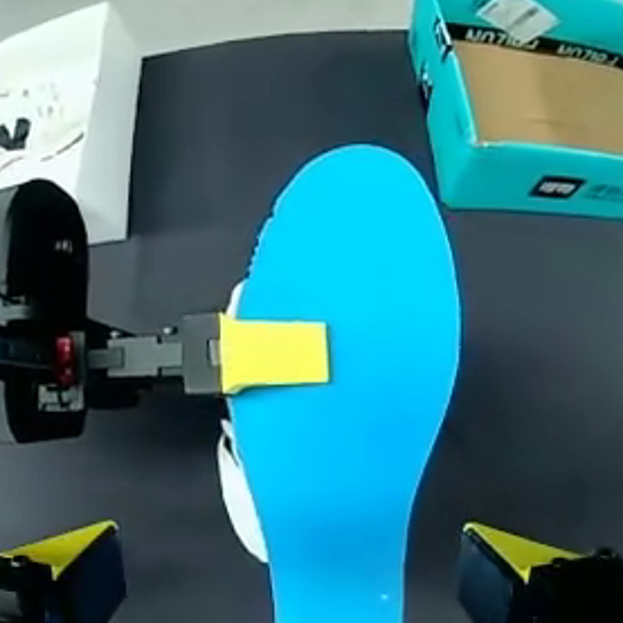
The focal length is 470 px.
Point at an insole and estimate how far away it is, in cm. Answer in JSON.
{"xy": [351, 255], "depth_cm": 17.6}
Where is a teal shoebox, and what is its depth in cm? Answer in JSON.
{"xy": [570, 104], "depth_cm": 52.5}
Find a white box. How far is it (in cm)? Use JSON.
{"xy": [86, 48], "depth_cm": 49.9}
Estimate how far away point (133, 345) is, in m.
0.158
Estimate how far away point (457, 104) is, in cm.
40.3
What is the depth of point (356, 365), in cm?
17.4
